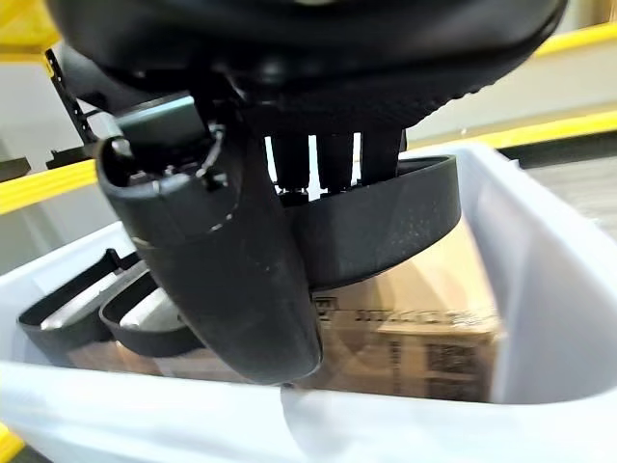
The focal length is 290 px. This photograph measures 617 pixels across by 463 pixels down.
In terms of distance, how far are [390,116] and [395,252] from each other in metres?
0.037

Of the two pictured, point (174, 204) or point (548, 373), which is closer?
point (174, 204)

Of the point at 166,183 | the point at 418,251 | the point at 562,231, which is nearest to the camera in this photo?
the point at 166,183

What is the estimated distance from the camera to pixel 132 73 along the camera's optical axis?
2.05 inches

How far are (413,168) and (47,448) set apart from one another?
0.706 feet

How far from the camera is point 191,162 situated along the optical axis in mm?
57

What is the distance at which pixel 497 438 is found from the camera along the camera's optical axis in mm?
78

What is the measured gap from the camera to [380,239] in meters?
0.081

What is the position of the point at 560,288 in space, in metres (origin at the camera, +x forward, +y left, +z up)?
(0.121, -0.107, -0.020)

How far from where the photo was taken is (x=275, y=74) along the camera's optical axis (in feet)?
0.169

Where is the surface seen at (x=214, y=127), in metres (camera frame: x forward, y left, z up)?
(0.056, 0.018, 0.022)

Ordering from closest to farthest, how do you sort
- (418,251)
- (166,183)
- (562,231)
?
1. (166,183)
2. (418,251)
3. (562,231)

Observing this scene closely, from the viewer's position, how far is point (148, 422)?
0.107m

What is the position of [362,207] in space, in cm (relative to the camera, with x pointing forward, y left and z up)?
(7.9, -1.5, 0.9)

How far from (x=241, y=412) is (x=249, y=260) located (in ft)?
0.216

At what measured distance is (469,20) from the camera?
4.6 centimetres

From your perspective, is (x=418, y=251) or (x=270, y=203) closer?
(x=270, y=203)

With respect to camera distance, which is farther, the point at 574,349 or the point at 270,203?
the point at 574,349

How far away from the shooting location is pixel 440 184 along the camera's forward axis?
9.0cm

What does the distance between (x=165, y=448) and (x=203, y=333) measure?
2.85 inches

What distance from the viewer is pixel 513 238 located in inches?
6.70

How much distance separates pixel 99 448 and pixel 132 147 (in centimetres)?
13.4

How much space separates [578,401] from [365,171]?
8.7cm
